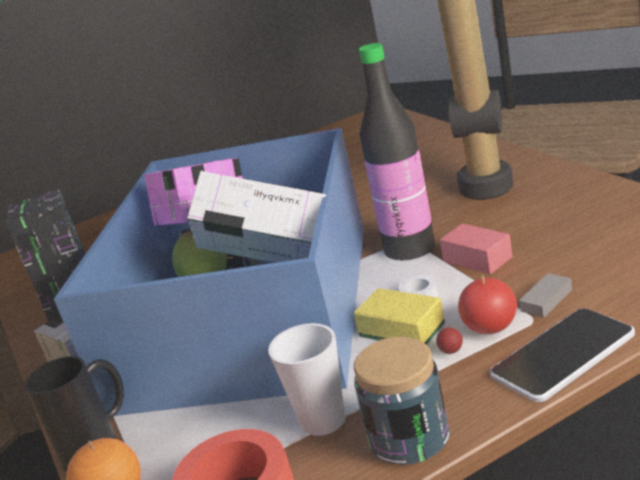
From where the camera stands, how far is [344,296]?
3.366 feet

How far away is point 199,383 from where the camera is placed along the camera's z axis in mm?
965

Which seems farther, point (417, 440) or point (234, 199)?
point (234, 199)

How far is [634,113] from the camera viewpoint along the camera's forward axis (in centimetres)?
218.9

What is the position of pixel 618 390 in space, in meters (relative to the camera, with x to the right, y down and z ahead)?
(0.698, 0.352, 1.941)

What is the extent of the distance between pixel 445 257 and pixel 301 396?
0.378 m

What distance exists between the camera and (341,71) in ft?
5.784

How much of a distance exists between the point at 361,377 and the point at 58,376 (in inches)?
14.33

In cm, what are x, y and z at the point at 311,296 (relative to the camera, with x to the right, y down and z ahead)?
(-0.9, 6.1, 89.5)

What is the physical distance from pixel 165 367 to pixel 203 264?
21.3cm

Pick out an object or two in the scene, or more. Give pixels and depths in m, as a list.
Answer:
- phone [561, 354]: 0.908 m
- block [545, 295]: 0.997 m

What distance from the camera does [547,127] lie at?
2.234 m

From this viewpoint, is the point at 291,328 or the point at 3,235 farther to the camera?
the point at 3,235

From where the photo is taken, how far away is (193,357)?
94.8 cm

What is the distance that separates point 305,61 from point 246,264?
2.089 ft

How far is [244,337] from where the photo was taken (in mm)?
929

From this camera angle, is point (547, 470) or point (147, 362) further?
point (547, 470)

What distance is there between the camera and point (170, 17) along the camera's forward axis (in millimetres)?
1559
